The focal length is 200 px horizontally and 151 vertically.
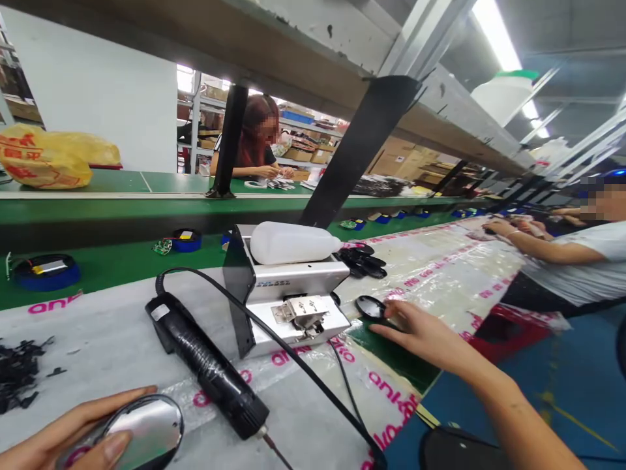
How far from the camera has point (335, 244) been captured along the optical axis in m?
0.27

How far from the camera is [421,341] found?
32.8cm

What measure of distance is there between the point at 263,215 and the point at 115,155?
0.49m

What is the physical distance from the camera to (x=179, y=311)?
22.2cm

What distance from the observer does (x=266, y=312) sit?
0.765 feet

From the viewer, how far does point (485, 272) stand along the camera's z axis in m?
0.81

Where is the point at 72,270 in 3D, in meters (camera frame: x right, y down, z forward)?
(-0.348, 0.071, 0.223)

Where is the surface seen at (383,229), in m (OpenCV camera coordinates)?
(0.302, -0.035, 1.022)

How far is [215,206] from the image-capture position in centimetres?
58.5

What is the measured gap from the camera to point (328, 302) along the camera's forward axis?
0.29 meters

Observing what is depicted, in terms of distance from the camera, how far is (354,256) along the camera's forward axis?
0.56 m

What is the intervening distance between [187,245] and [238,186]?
0.60 metres

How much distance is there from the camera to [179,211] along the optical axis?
1.636 feet

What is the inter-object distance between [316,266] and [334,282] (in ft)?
0.17

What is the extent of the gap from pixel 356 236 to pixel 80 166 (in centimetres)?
92.7

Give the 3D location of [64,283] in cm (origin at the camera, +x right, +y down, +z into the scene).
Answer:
(-35.1, 9.4, 21.5)

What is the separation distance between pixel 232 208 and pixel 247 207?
0.05 metres
